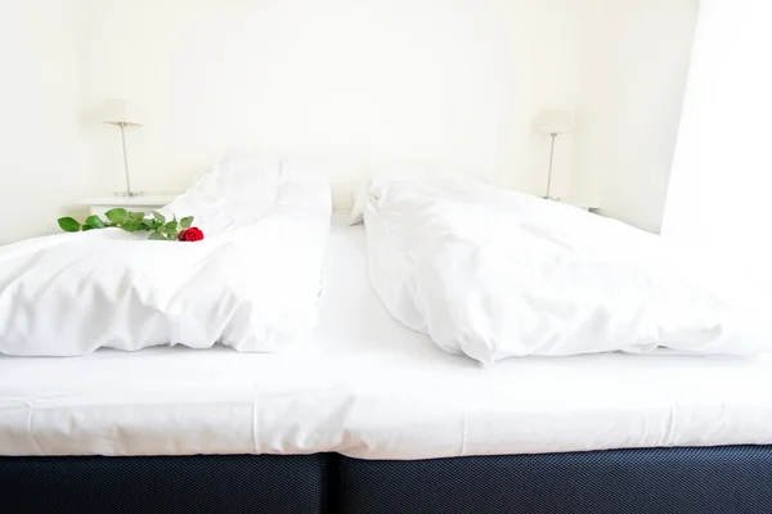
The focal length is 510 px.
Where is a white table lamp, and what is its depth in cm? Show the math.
Location: (122, 121)
Edge pixels: (119, 100), (130, 195)
Size in pixels = sqrt((130 - 119)**2 + (195 - 100)**2) = 96 px
Physical size ~ 40.0 cm
Depth = focal length * physical size / size in pixels = 510 * 40.0 / 96 = 212.5 cm
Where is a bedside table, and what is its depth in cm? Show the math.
Location: (129, 203)
Edge pixels: (85, 204), (176, 195)
Size in pixels = sqrt((176 - 85)**2 + (204 - 195)**2) = 91 px
Physical size ~ 38.7 cm
Depth = focal length * physical size / size in pixels = 510 * 38.7 / 91 = 216.9 cm
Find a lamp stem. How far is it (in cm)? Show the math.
Location: (125, 154)
Edge pixels: (121, 124), (129, 193)
Size in pixels = sqrt((129 - 121)**2 + (193 - 124)**2) = 69 px
Physical size ~ 31.5 cm
Depth = focal length * physical size / size in pixels = 510 * 31.5 / 69 = 232.8 cm
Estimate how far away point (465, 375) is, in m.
0.891
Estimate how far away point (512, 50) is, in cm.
242.3
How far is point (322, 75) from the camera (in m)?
2.380
